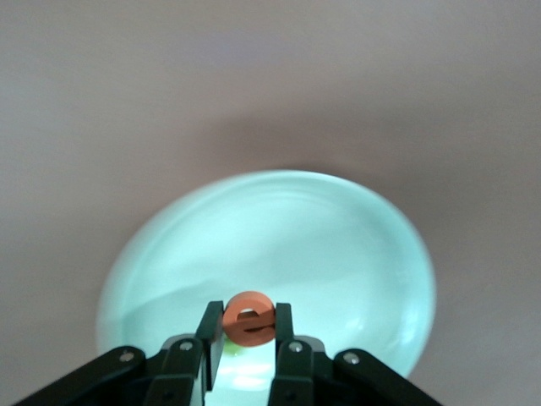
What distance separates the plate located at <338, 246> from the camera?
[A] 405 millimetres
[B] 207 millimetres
B

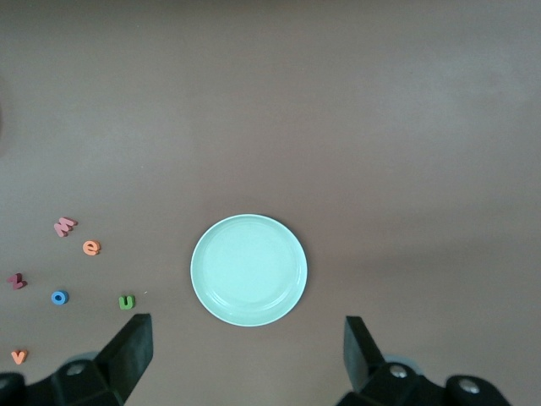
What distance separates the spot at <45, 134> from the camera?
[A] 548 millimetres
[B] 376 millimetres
A

